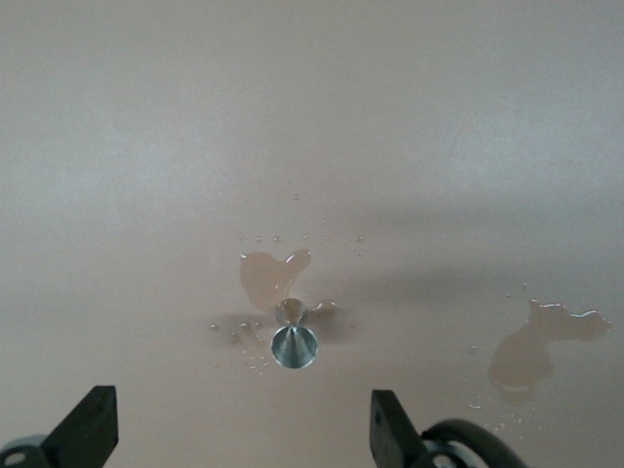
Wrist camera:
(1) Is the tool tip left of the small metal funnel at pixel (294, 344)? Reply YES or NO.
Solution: YES.
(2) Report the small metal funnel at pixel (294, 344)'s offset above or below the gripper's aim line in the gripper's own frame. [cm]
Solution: Down 6.2 centimeters.
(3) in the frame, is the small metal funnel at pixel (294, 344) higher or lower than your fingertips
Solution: Higher.
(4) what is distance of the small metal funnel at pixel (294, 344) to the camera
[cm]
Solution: 44.9 centimeters.
